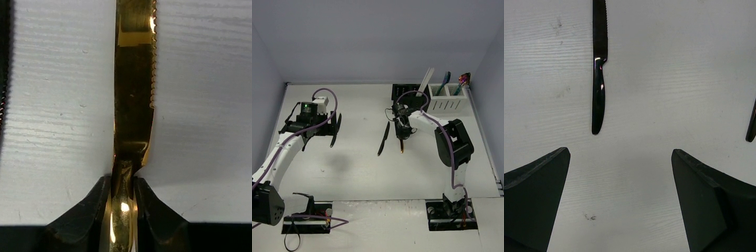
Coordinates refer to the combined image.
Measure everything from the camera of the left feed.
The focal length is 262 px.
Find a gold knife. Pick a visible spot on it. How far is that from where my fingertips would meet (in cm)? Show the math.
Where the fingertips would meet: pixel (121, 182), depth ≈ 14.9 cm
Gold knife: pixel (134, 88), depth ≈ 12.0 cm
Forward = object depth - fingertip depth = 12.0 - 14.9 = -2.9 cm
Right of the fingertips ≈ 0.6 cm
Down from the fingertips ≈ -4.7 cm
Distance = sqrt(forward^2 + right^2 + down^2) = sqrt((-2.9)^2 + 0.6^2 + (-4.7)^2) = 5.6 cm
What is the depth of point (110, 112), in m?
0.13
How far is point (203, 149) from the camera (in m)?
0.14
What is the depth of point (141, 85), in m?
0.12
